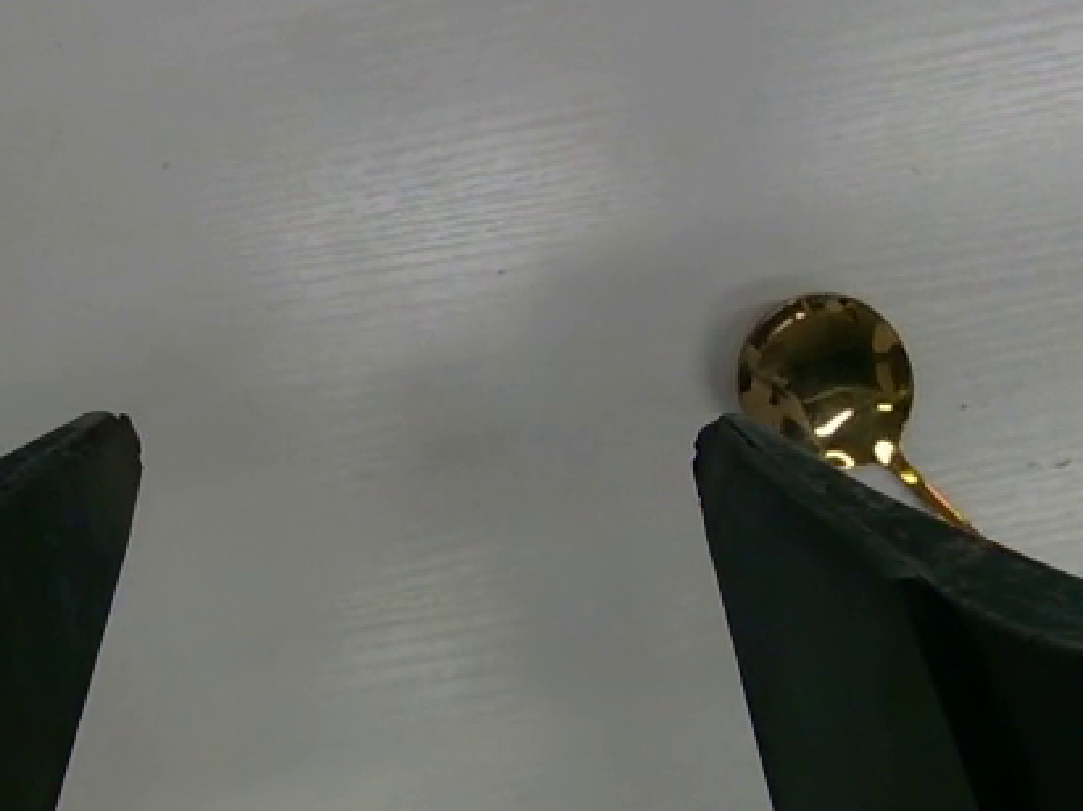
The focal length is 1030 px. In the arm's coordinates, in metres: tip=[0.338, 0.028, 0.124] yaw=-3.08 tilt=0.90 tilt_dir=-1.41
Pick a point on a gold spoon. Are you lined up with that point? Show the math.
Gold spoon: pixel (823, 364)
Going straight down, the gripper lands at: (485, 378)
Error right in the image: about 0.077 m
Error up in the image: about 0.004 m
Image right, in the arm's axes = (cos(yaw), sin(yaw)) = (cos(-3.08), sin(-3.08)) = (-0.998, -0.062)
Image up, in the arm's axes = (-sin(yaw), cos(yaw)) = (0.062, -0.998)
Move = error right * image right + error up * image up = 0.077 * (-0.998, -0.062) + 0.004 * (0.062, -0.998) = (-0.077, -0.009) m
Goal = tip + move = (0.338, 0.028) + (-0.077, -0.009) = (0.261, 0.019) m
Distance to move = sqrt((-0.077)^2 + (-0.009)^2) = 0.078 m
Lined up (within 0.02 m)? 0.078 >= 0.02, so no
